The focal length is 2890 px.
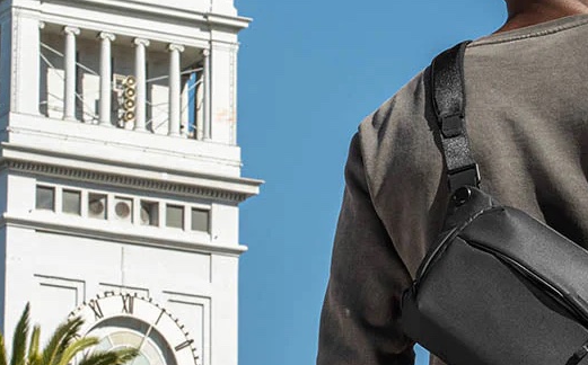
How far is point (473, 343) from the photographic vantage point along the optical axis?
18.3ft

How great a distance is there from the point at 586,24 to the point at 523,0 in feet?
0.77

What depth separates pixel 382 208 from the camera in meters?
6.01

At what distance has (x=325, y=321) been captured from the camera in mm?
6103

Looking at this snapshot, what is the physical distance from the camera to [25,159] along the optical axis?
79.7 metres

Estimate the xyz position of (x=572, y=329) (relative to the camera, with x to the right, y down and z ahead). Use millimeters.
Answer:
(530, 280, 5484)

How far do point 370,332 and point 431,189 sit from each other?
347 millimetres

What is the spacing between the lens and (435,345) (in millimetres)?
5661

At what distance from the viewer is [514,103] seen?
579 cm

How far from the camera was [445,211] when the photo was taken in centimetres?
585

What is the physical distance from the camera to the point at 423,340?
5.70 meters

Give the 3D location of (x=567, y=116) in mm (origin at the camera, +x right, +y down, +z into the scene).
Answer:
(542, -131, 5719)

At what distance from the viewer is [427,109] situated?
5940 millimetres

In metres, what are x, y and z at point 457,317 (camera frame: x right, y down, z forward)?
(0.32, 0.26, 5.59)

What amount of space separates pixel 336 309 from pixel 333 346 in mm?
78

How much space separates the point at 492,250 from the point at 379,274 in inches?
21.1

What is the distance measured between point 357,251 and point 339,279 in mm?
71

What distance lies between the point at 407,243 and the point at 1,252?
7397cm
